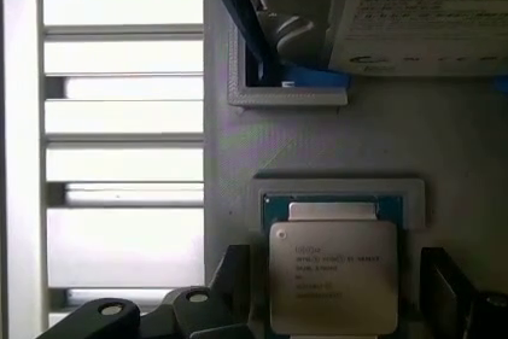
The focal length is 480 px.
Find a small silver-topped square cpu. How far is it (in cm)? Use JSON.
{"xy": [333, 267], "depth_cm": 15.3}
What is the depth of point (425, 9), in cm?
7.4
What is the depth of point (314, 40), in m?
0.100
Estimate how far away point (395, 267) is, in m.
0.154
